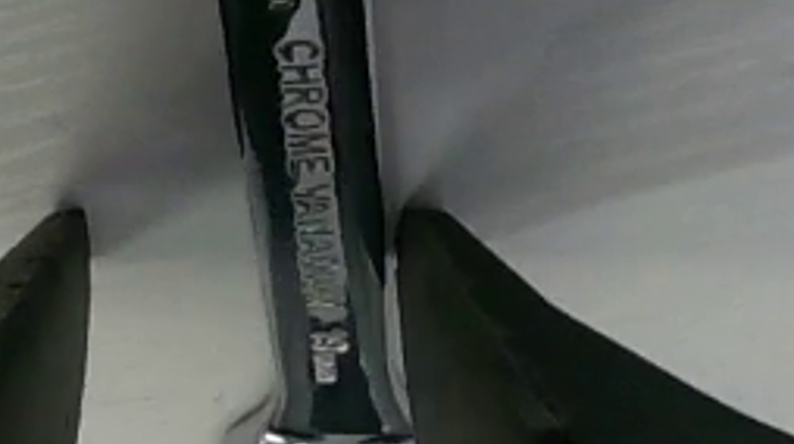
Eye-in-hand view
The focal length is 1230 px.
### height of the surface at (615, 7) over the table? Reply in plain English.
Measured up from the table, the surface at (615, 7) is at 0.0 centimeters.

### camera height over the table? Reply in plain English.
The lens's height over the table is 8.8 centimeters.

